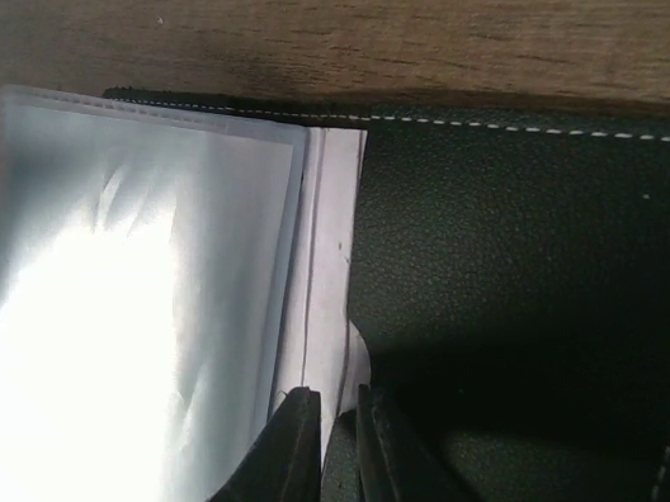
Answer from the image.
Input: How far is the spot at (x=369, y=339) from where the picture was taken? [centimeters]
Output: Around 9.4 centimeters.
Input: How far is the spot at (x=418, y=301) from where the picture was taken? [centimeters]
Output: Around 8.8 centimeters.
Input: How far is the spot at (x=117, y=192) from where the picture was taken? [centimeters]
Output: Around 10.2 centimeters.
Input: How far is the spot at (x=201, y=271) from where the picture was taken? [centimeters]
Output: Around 9.9 centimeters.
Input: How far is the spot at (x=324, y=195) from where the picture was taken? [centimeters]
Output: Around 9.6 centimeters.
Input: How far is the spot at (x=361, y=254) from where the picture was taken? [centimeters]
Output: Around 9.3 centimeters.
